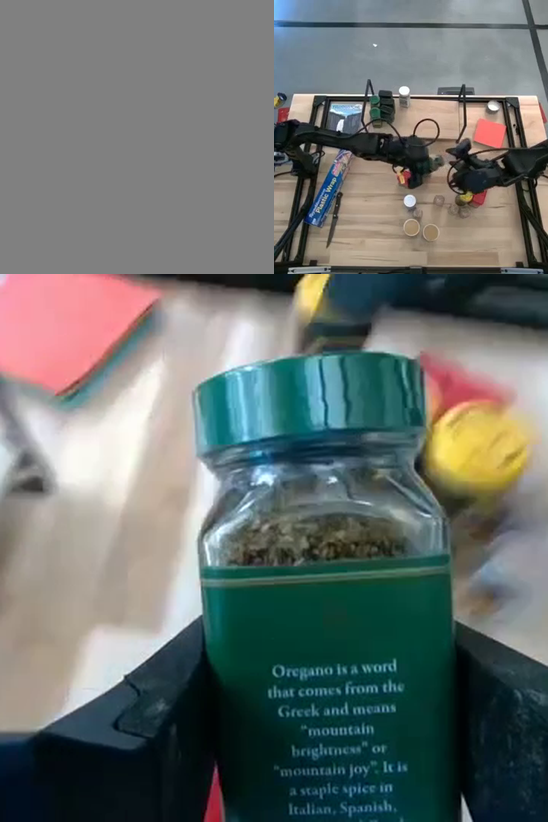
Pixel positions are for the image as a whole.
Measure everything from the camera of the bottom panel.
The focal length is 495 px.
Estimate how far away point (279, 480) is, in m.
0.083
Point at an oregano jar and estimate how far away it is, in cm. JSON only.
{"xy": [323, 563], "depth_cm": 7.8}
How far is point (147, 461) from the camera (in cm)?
35.3
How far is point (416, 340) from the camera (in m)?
0.435
